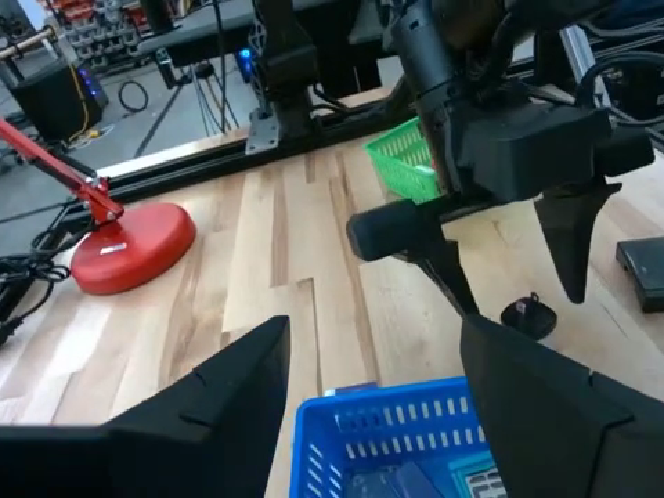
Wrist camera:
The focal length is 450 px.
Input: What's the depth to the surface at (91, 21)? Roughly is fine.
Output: around 192 inches
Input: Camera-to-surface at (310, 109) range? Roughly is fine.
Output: around 25 inches
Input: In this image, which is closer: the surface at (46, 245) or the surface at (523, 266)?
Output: the surface at (523, 266)
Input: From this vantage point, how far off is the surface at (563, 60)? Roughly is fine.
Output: around 23 inches
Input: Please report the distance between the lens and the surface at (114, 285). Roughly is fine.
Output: around 19 inches
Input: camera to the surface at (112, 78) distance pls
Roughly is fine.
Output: around 200 inches
